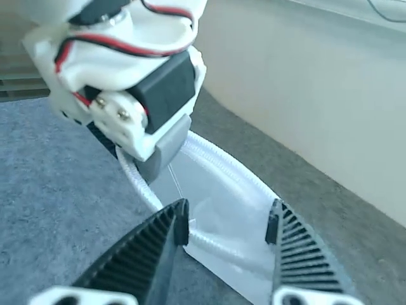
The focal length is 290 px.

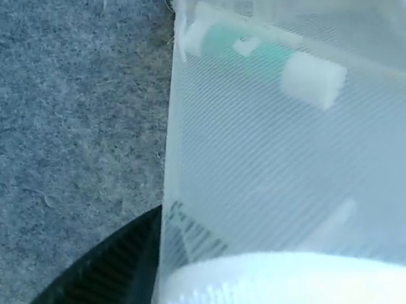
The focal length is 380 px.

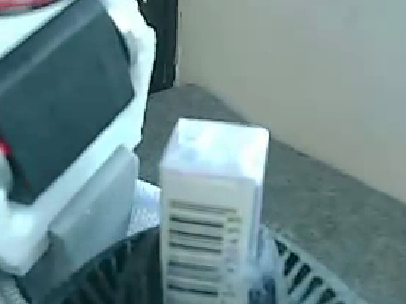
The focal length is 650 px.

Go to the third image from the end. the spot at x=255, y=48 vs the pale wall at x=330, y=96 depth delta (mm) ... 87
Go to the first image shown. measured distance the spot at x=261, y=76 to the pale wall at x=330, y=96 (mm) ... 143
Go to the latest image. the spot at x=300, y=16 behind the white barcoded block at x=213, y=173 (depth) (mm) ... 475
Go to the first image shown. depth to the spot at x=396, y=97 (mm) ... 391
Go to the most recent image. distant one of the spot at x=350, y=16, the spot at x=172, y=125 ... spot at x=172, y=125
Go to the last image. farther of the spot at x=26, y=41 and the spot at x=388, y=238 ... spot at x=388, y=238
